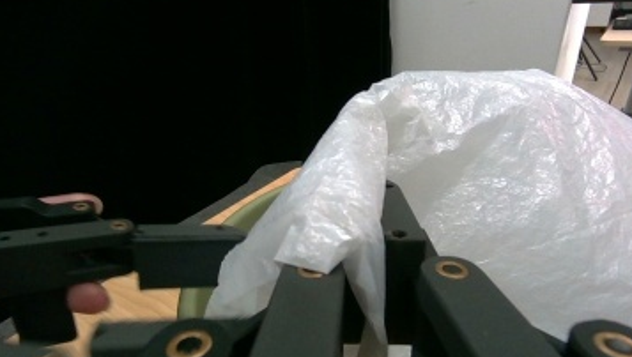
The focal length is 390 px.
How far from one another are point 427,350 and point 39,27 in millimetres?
1139

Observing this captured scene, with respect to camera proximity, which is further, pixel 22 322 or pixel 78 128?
pixel 78 128

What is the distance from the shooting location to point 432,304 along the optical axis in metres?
0.064

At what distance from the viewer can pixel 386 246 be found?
0.262 feet

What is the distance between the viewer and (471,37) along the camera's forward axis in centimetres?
163.6

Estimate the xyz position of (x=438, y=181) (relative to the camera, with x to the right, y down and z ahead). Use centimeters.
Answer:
(5.1, 0.1, 16.0)

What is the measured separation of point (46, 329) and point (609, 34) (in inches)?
64.03

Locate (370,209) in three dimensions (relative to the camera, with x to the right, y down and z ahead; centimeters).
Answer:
(1.2, 0.7, 8.5)

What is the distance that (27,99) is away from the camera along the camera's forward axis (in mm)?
939

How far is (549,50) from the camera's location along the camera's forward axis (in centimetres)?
151.5

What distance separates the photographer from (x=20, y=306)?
0.458 feet

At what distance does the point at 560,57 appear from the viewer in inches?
61.16

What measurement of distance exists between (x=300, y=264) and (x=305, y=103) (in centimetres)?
155.9

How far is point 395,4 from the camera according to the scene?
174.3cm

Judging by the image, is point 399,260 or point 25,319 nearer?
point 399,260

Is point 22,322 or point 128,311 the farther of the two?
point 128,311

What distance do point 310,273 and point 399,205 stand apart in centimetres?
3.4

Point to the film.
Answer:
(526, 177)
